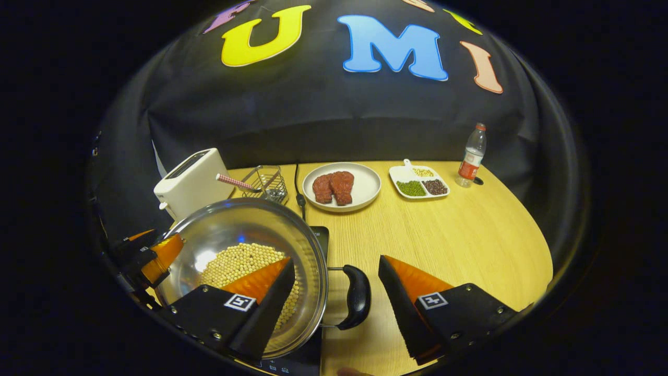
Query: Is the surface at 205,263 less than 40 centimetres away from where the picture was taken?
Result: yes
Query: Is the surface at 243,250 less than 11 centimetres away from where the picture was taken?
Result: no
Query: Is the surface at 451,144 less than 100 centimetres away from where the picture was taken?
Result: yes
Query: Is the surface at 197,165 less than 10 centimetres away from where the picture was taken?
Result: no
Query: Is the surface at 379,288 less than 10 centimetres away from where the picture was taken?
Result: no
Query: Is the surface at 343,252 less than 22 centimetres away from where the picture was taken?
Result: no
